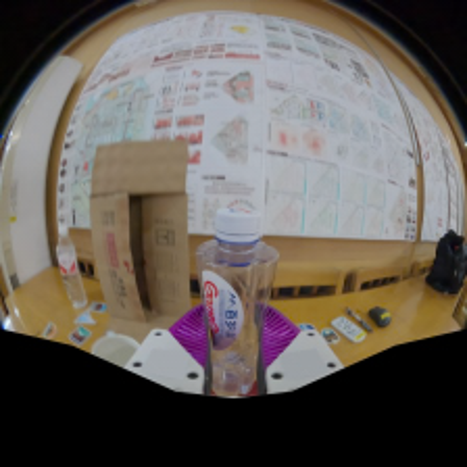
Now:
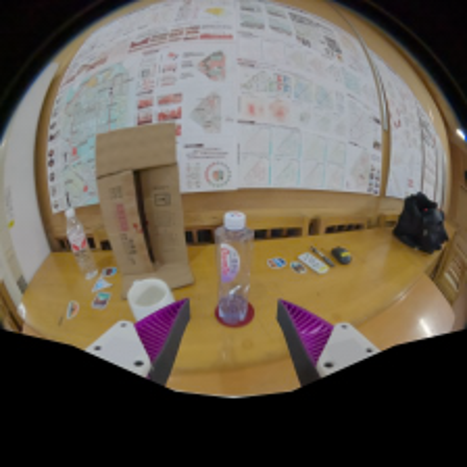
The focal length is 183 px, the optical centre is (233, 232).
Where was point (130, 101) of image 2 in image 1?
[148, 119]
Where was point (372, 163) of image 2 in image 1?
[409, 204]
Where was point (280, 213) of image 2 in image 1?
[312, 267]
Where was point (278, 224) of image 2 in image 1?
[309, 280]
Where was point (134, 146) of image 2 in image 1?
[135, 164]
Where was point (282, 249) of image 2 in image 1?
[312, 311]
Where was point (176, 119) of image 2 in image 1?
[195, 144]
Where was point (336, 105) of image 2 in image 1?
[372, 137]
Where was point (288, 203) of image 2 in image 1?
[322, 255]
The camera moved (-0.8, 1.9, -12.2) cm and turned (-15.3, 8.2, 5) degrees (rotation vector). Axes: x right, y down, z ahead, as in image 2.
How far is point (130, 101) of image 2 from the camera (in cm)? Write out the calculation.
In image 1: (148, 119)
Lens distortion: too large to triangulate
Depth by eye ≈ 41.8 cm
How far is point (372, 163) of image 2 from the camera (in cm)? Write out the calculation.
In image 1: (409, 204)
Lens distortion: too large to triangulate
Depth by eye ≈ 67.8 cm
